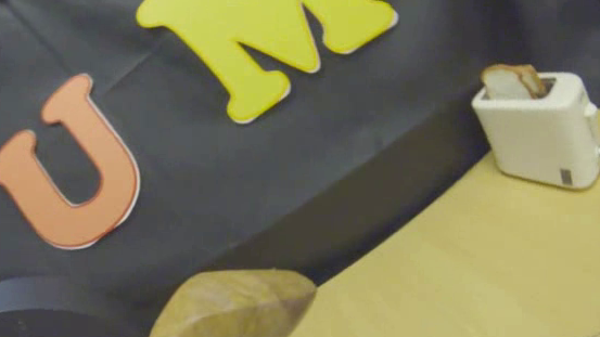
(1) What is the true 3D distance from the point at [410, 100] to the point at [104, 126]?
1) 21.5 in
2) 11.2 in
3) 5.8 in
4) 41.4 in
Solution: 1)
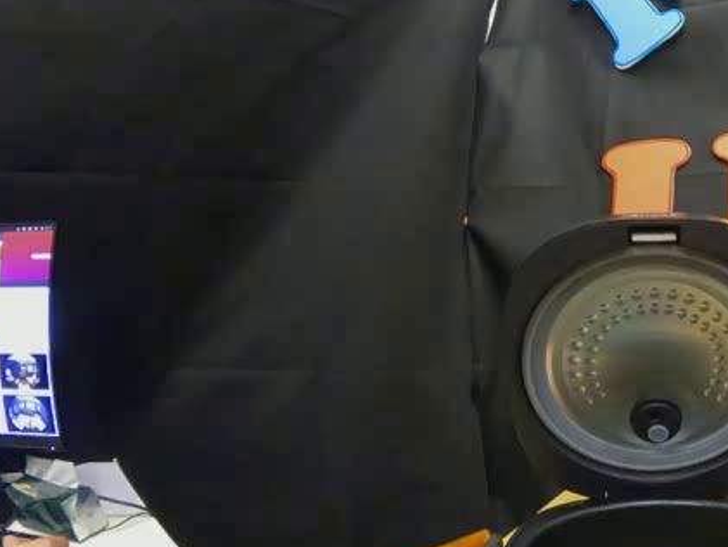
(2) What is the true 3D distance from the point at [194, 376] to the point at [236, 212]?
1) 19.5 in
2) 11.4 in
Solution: 2)
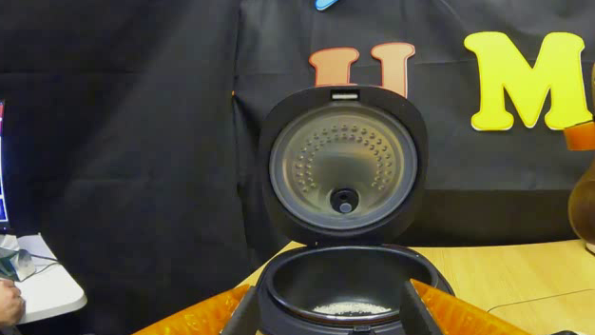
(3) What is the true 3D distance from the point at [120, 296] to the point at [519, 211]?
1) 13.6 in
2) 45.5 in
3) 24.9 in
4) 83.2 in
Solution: 2)
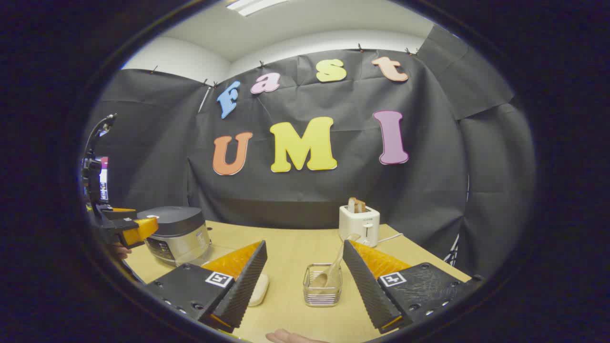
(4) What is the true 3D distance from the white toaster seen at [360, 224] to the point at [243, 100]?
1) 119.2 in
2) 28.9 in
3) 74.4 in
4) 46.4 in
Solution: 4)
